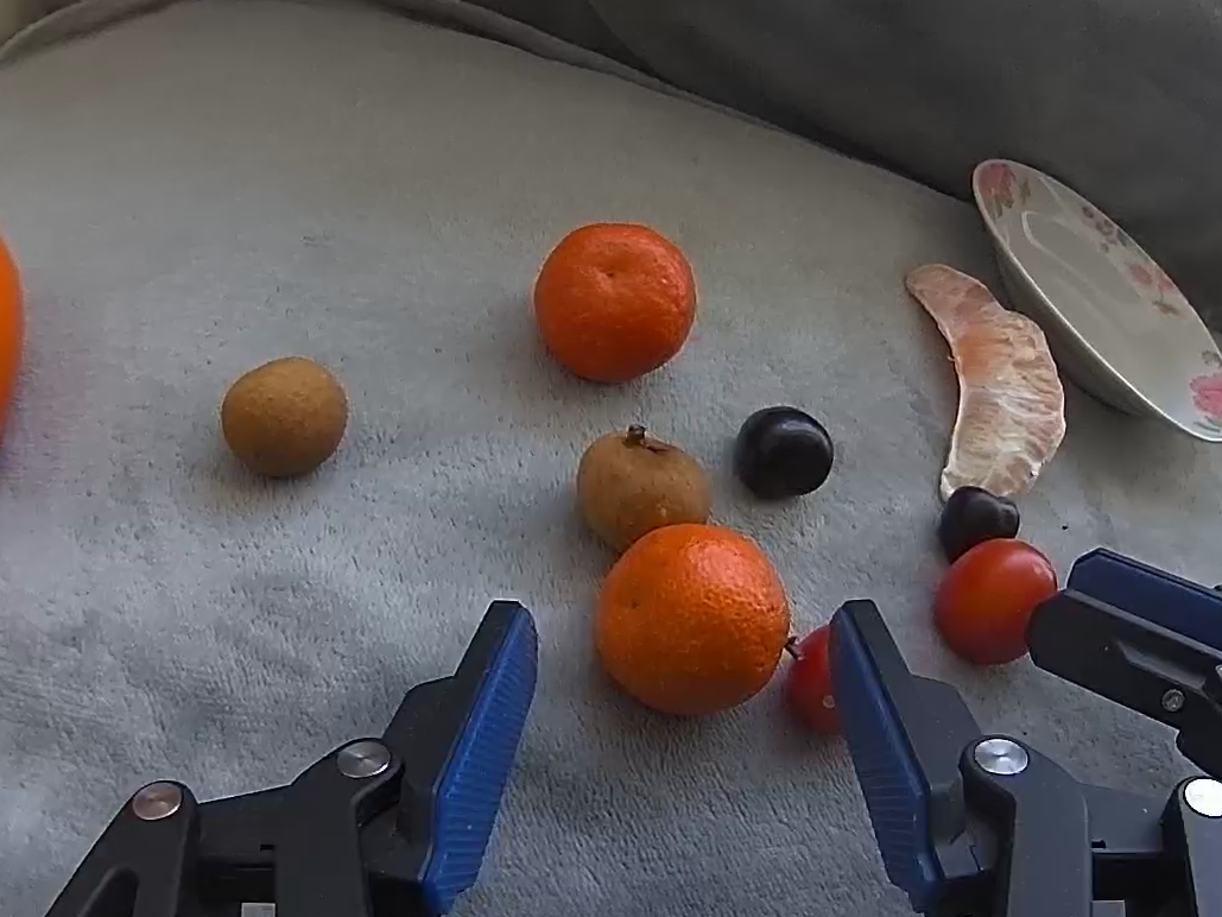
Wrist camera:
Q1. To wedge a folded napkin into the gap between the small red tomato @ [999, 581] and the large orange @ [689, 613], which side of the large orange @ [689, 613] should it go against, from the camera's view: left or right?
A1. right

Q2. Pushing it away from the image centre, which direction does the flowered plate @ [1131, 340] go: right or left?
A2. right

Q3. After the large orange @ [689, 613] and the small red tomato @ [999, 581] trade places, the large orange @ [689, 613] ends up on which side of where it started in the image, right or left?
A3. right

